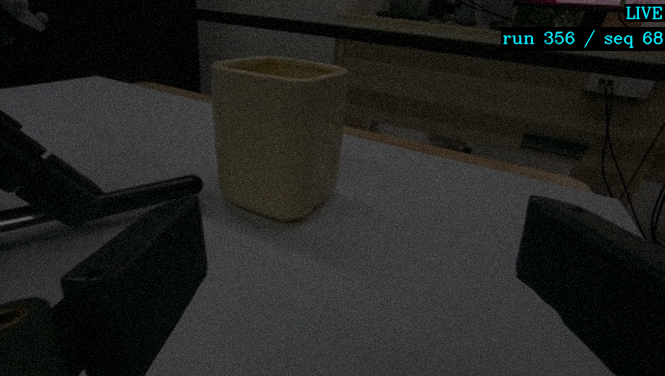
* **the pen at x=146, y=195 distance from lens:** 0.25 metres.
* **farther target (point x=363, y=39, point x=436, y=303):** Point x=363, y=39.
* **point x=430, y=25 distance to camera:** 1.12 metres.
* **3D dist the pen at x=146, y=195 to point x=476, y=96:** 1.30 metres.
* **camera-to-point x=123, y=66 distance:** 1.29 metres.
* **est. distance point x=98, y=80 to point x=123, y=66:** 0.84 metres.
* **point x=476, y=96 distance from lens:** 1.29 metres.
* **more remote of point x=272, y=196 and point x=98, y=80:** Point x=98, y=80.
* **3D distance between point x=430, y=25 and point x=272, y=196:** 1.09 metres.
